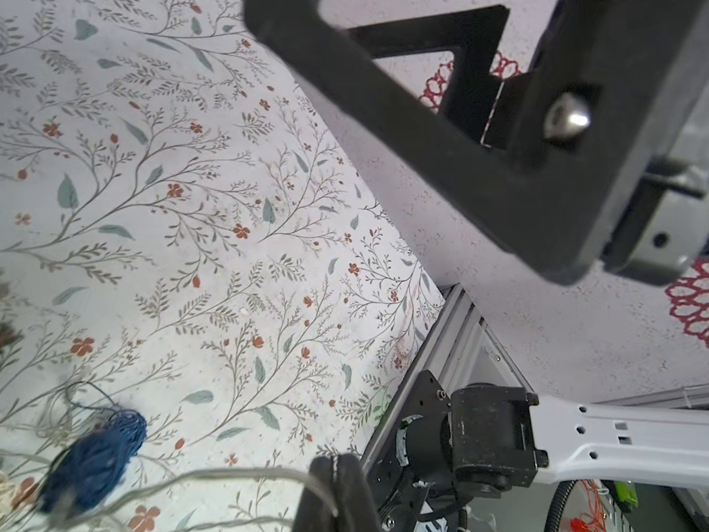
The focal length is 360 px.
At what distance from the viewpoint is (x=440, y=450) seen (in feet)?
1.19

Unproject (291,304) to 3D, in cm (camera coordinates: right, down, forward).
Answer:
(-7.1, 4.0, 39.4)

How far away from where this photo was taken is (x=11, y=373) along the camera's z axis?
0.23 metres

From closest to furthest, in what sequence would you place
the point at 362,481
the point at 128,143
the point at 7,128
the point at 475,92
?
the point at 362,481
the point at 475,92
the point at 7,128
the point at 128,143

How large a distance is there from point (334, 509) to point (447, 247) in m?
0.60

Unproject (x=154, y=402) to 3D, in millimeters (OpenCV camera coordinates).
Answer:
(-156, 99, 275)

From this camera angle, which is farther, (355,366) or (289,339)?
(355,366)

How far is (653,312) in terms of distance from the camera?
54.1 centimetres

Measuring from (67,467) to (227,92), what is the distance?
0.40 m

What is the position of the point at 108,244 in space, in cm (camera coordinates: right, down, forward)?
(-20.6, -1.7, 29.5)

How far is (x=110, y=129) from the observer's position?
1.095ft

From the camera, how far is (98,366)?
26.0 cm

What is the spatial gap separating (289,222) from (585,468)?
1.180 ft

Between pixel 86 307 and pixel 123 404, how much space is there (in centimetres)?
7.5

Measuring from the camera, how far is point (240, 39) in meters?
0.51

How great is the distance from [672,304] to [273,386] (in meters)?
0.56

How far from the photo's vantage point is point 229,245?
0.37m

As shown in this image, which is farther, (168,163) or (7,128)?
(168,163)

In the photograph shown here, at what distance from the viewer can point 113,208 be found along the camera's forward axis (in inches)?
12.13

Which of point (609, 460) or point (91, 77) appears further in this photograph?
point (91, 77)

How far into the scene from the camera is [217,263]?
35.4cm

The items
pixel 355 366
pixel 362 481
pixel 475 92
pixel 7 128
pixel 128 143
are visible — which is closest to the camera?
pixel 362 481

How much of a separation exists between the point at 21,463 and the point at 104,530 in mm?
66
